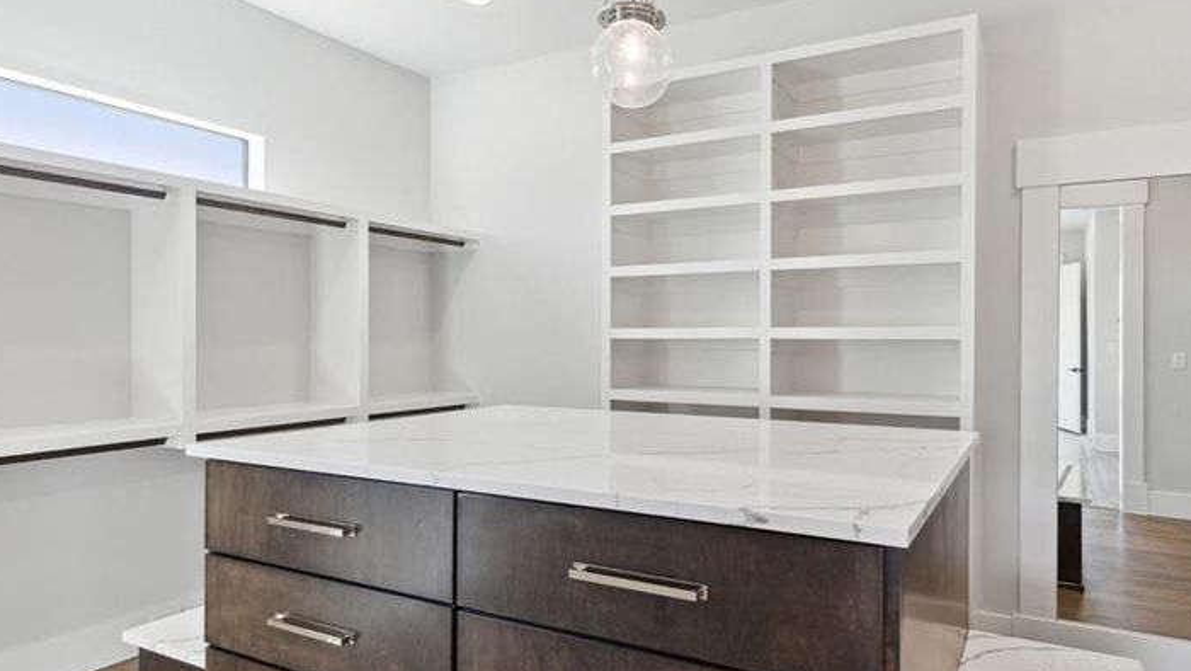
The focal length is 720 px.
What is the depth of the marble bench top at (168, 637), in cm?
177.4
